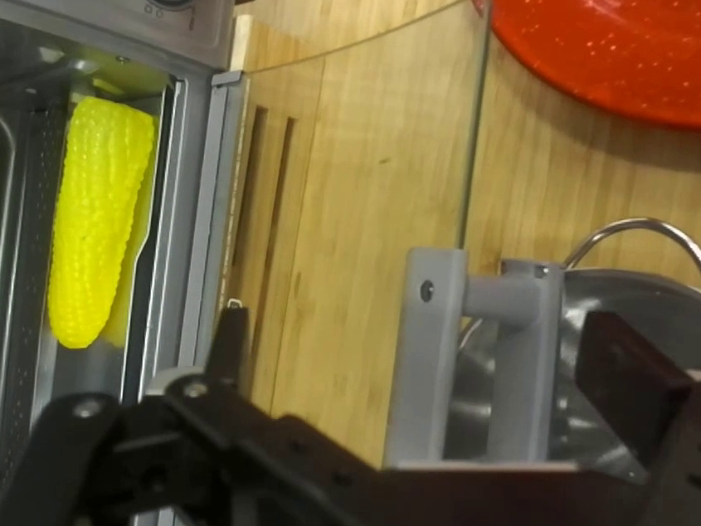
**What's the range from the camera to the corn toy at x=99, y=220? Report lengths in inches. Round it. Say it as you would aloud.**
fourteen inches

**Depth reading at the point at x=104, y=270? Report lengths in inches. Round it. Say it as you would aloud.**
fourteen inches

**Looking at this photo, is the point at x=547, y=483 farther from the camera than the point at x=579, y=233?**
no

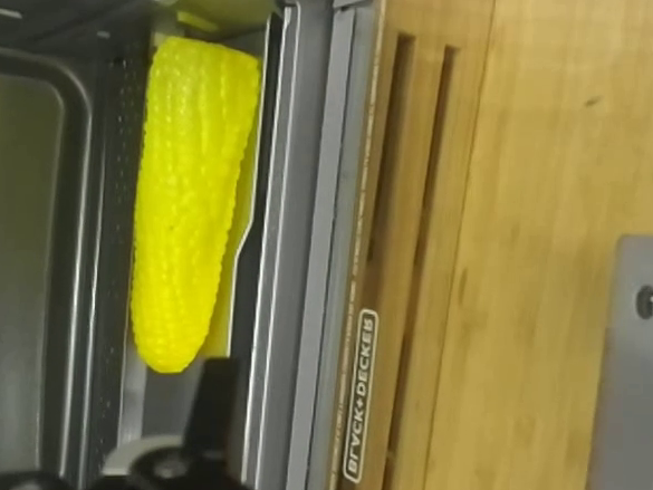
**What's the range from the camera to the point at x=161, y=370? Report lengths in inches. Round it. Say it as you would aloud.**
sixteen inches

**Depth reading at the point at x=498, y=466? Report lengths in inches. Round it. Say it as you would aloud.**
twelve inches

**Looking at this photo, is the point at x=412, y=306 farther from the camera than the point at x=518, y=340?**
yes

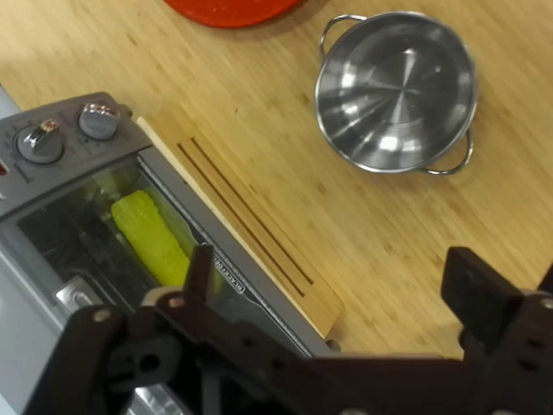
**What's the range from the camera to the corn toy at x=150, y=236? Report lengths in inches. Round it. Say it as you would aloud.**
eighteen inches

**Depth reading at the point at x=512, y=23? Report lengths in inches. Round it. Say it as you would aloud.**
thirteen inches

**Looking at this photo, is the point at x=93, y=374 farther from the camera than the point at x=137, y=113?**
no

